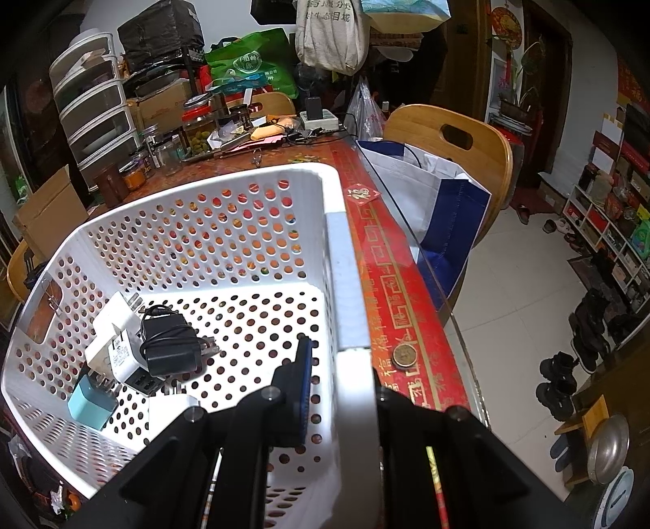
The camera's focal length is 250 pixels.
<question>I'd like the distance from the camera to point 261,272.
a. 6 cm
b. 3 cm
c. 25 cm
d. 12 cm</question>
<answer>c</answer>
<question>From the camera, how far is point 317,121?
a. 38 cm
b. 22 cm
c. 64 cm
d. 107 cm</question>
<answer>c</answer>
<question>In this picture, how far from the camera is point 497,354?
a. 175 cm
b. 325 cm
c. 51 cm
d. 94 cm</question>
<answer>d</answer>
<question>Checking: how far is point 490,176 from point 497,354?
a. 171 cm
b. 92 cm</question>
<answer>b</answer>
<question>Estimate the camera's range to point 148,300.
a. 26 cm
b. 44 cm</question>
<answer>a</answer>
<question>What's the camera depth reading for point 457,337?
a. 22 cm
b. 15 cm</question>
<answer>a</answer>
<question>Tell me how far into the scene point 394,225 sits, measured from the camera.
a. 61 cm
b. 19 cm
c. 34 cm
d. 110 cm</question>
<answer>c</answer>
